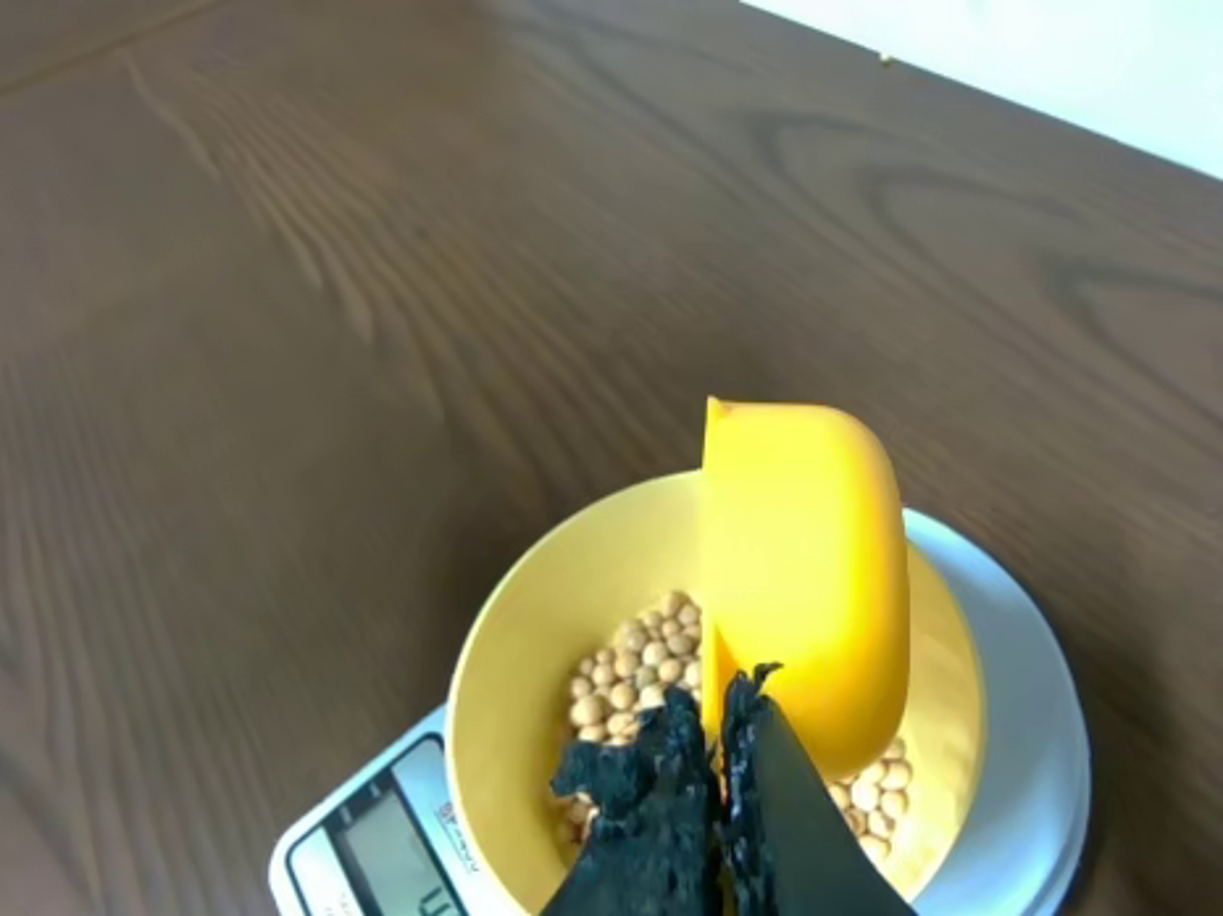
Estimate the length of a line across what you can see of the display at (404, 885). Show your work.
Real size ≈ 1.9 cm
Edge pixels: (376, 902), (435, 868)
Apparent size = √((435 − 376)² + (902 − 868)²) = 68 px
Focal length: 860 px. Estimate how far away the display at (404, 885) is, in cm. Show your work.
Distance from the camera = focal length × real size ÷ apparent size = 860 × 1.9 ÷ 68 = 24.0 cm
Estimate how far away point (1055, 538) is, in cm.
29.8
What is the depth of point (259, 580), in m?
0.332
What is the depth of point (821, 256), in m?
0.410
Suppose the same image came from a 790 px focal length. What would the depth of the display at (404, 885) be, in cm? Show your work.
Distance from the camera = focal length × real size ÷ apparent size = 790 × 1.9 ÷ 68 = 22.1 cm
